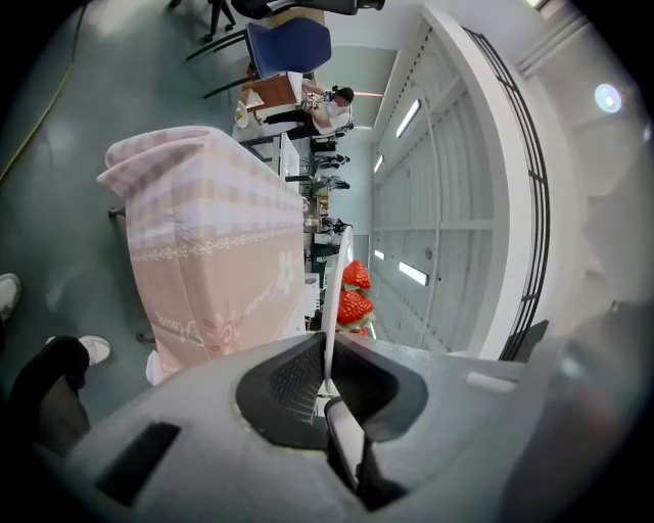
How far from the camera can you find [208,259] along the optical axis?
0.206 metres

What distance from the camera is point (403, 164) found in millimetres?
3352

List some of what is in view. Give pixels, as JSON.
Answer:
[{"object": "plate", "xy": [330, 305]}, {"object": "strawberries", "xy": [354, 290]}]

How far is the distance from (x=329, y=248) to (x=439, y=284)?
124.69 inches

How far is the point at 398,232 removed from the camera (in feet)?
13.254

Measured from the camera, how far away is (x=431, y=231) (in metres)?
2.511

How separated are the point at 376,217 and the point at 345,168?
1.920 m

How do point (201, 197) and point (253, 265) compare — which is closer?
point (201, 197)

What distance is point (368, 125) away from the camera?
403.4cm

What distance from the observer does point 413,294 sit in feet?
10.816

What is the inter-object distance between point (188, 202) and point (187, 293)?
0.491ft

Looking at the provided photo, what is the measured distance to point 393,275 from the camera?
4.418 m

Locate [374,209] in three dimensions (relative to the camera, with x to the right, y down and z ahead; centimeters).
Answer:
(159.5, -163.1, 496.2)

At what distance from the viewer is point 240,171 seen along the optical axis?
0.264 metres

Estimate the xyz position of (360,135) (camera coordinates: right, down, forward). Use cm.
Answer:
(110.2, -410.9, 430.3)

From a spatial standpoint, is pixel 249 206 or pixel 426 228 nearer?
pixel 249 206

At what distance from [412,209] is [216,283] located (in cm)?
380.8
